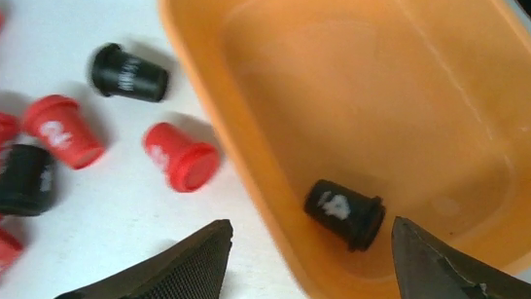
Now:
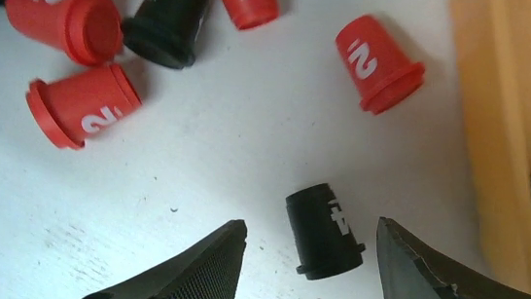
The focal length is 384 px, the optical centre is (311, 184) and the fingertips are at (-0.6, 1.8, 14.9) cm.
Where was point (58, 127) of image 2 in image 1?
out of view
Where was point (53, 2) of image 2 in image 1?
out of view
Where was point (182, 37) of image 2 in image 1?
[29, 194]
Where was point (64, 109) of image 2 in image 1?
out of view
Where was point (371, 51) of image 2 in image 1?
[163, 148]
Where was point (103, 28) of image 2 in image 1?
out of view
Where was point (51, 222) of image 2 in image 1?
out of view
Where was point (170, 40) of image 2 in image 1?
[21, 199]
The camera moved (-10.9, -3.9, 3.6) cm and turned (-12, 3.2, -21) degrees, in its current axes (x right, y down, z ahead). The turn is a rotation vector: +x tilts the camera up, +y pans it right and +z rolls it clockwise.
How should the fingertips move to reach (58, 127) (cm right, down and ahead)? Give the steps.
Match in image 1: out of view, so can't triangulate
Depth: about 17.1 cm
Right of the camera = (x - centre x) * depth / focal length = (58 - 311) * 17.1 / 384 = -11.3 cm
Down from the camera = (y - centre y) * depth / focal length = (127 - 184) * 17.1 / 384 = -2.5 cm
Offset = (right, down, depth) - fingertips = (-11.3, -2.5, 17.1) - (-0.6, 1.8, 14.9) = (-10.7, -4.3, 2.2) cm
Is that point where the fingertips would close? no
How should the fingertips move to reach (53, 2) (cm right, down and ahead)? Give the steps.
Match in image 1: out of view, so can't triangulate
Depth: about 17.1 cm
Right of the camera: about -11.7 cm
Down from the camera: about -8.2 cm
Offset = (right, down, depth) - fingertips = (-11.7, -8.2, 17.1) - (-0.6, 1.8, 14.9) = (-11.1, -10.0, 2.2) cm
Is that point where the fingertips would close? no
